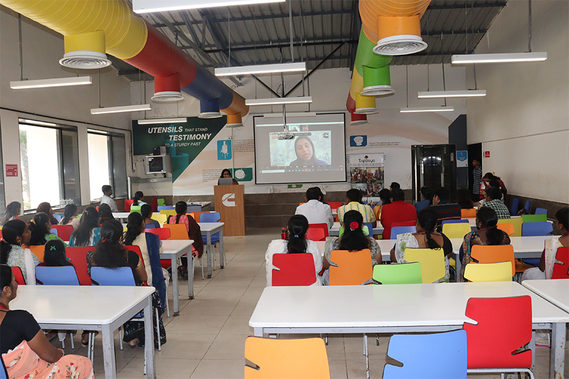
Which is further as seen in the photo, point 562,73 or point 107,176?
point 107,176

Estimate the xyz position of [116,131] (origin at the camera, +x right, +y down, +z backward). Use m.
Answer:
(-4.75, -1.63, -11.48)

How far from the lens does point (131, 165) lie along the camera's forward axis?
40.3ft

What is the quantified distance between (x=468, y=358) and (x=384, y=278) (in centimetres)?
91

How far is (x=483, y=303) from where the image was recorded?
2258 mm

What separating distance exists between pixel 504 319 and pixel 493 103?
8.49 m

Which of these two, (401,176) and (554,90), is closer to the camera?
(554,90)

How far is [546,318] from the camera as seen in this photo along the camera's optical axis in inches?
91.5

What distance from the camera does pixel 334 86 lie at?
38.2 ft

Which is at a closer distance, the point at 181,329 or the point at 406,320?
the point at 406,320

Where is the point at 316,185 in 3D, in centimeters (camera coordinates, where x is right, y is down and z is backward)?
(91, -12, -1164)

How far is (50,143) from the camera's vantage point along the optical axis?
9.09m

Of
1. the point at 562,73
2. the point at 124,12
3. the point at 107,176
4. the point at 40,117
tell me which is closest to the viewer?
the point at 124,12

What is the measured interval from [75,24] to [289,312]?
9.94 feet

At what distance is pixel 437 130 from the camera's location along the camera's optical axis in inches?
449

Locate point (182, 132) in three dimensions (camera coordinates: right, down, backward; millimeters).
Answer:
(-3015, -1690, -12031)

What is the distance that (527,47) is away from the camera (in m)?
7.64

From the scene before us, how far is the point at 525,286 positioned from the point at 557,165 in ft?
15.4

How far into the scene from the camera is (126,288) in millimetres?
3150

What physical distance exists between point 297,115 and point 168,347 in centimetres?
861

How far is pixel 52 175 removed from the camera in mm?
9102

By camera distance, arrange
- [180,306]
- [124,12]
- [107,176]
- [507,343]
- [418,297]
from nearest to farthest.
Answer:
[507,343] → [418,297] → [124,12] → [180,306] → [107,176]

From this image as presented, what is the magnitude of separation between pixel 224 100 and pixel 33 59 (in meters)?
3.90
